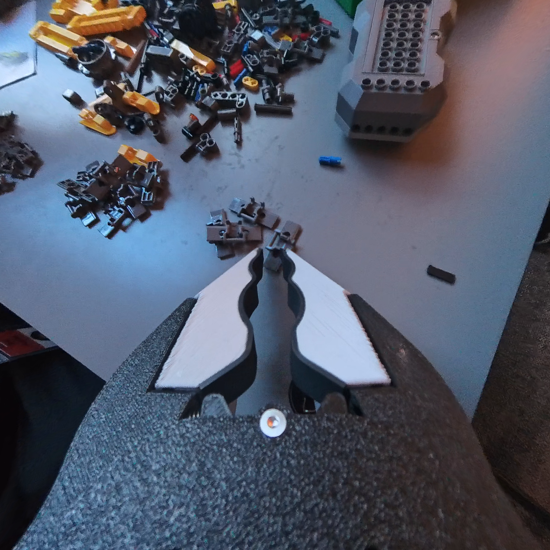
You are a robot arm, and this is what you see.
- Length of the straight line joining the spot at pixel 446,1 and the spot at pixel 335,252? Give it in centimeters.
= 17.1
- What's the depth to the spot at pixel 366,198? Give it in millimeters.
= 164
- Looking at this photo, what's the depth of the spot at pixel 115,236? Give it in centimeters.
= 18.5
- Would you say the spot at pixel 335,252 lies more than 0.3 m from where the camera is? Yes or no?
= no
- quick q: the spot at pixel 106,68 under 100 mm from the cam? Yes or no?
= no
